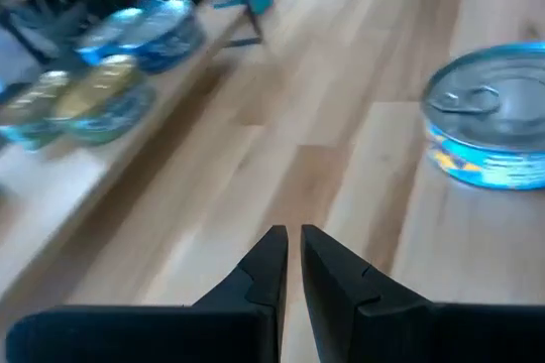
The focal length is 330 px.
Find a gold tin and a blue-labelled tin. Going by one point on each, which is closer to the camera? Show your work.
Gold tin: at (101, 106), depth: about 25.3 cm
Blue-labelled tin: at (97, 43), depth: about 35.8 cm
Depths: 25.3 < 35.8
Answer: gold tin
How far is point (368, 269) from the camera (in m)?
0.073
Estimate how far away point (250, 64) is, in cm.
36.3
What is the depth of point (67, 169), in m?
0.271
